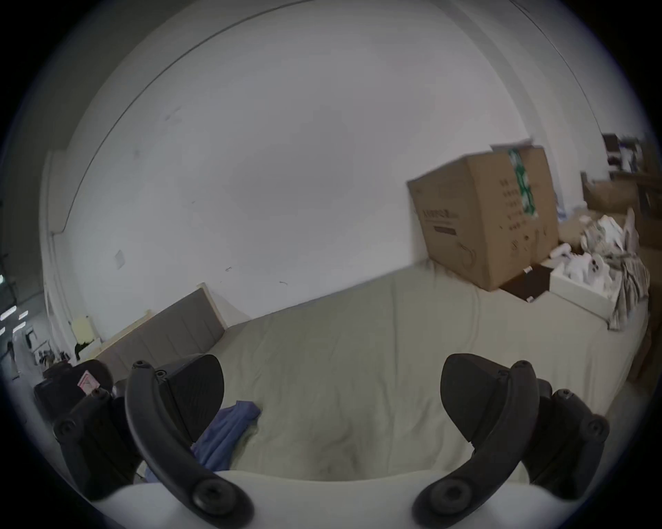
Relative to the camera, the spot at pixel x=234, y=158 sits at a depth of 102.9 cm.
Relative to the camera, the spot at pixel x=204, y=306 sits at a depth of 115.7 cm.
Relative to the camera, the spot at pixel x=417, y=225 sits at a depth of 110.5 cm.
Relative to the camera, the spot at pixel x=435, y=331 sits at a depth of 50.5 cm.
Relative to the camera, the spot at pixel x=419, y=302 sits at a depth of 68.7 cm.
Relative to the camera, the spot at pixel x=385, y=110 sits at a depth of 92.8 cm.
